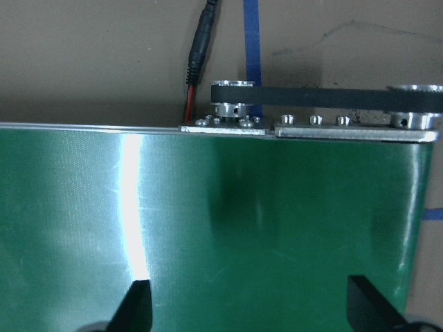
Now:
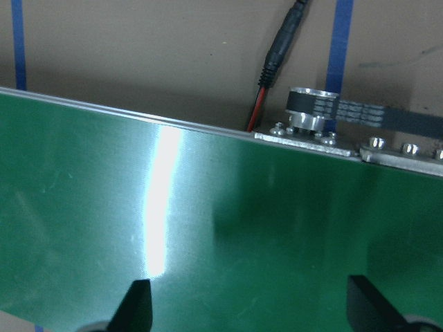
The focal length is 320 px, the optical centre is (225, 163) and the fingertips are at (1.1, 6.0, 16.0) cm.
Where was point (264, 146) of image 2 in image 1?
[190, 137]
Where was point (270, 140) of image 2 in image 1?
[195, 131]
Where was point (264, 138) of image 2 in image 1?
[190, 130]
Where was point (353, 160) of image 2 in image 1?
[268, 137]
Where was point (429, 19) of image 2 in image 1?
[325, 5]
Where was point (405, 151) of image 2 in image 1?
[312, 123]
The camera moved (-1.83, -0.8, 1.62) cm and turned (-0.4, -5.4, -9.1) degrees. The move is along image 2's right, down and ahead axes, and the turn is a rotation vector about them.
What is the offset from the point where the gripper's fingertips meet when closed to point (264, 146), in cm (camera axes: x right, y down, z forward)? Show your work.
Same point in image 1: (190, 137)
Lens distortion: small
Without the rotation = (190, 137) rotated by (0.4, 5.4, 9.1) degrees = (225, 132)
Parallax in x = 225 - 264 = -39 px
Pixels from centre = 225 - 225 = 0 px
Depth = (focal length · move right - pixels from centre · move ahead) / parallax = (320 · (-1.83) - 0 · 1.62) / (-39) = (-585.6 - 0) / (-39) = -585.6 / (-39) = 15.0 cm
Right of the camera = (x - centre x) · depth / focal length = (264 - 225) · 15.0 / 320 = 1.8 cm
Down from the camera = (y - centre y) · depth / focal length = (146 - 163) · 15.0 / 320 = -0.8 cm
Offset = (right, down, depth) - fingertips = (1.8, -0.8, 15.0) - (1.1, 6.0, 16.0) = (0.7, -6.8, -1.0) cm
Would closing now pinch that exact spot? no
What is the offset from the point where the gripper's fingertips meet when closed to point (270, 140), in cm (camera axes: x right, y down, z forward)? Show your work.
Same point in image 1: (195, 131)
Lens distortion: small
Without the rotation = (195, 131) rotated by (0.4, 5.4, 9.1) degrees = (231, 127)
Parallax in x = 231 - 270 = -39 px
Pixels from centre = 231 - 225 = 6 px
Depth = (focal length · move right - pixels from centre · move ahead) / parallax = (320 · (-1.83) - 6 · 1.62) / (-39) = (-585.6 - 9.72) / (-39) = -595.32 / (-39) = 15.3 cm
Right of the camera = (x - centre x) · depth / focal length = (270 - 225) · 15.3 / 320 = 2.2 cm
Down from the camera = (y - centre y) · depth / focal length = (140 - 163) · 15.3 / 320 = -1.1 cm
Offset = (right, down, depth) - fingertips = (2.2, -1.1, 15.3) - (1.1, 6.0, 16.0) = (1.1, -7.1, -0.7) cm
Would closing now pinch that exact spot? no
